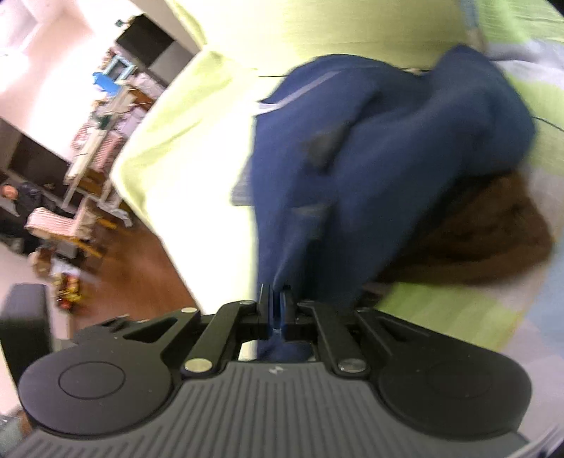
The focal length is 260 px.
Please give distance of the surface at (409, 68) from the surface at (130, 293).
[A] 1815mm
[B] 878mm
[C] 2609mm
[D] 1262mm
Answer:
[A]
what is distance of the surface at (292, 326) to the camera
[A] 90mm
[B] 127mm
[C] 177mm
[D] 249mm
Answer:
[A]
Tell me how far into the scene the surface at (129, 273) sits, measured from the camera.
[A] 2907mm
[B] 1663mm
[C] 5082mm
Answer:
[B]
What's the length of the vector from the surface at (436, 340) to the surface at (292, 326)?
[A] 157mm
[B] 89mm
[C] 50mm
Answer:
[C]
How far does the surface at (136, 269) lie from the point of view of this shot?
[A] 1610mm
[B] 881mm
[C] 2943mm
Answer:
[A]
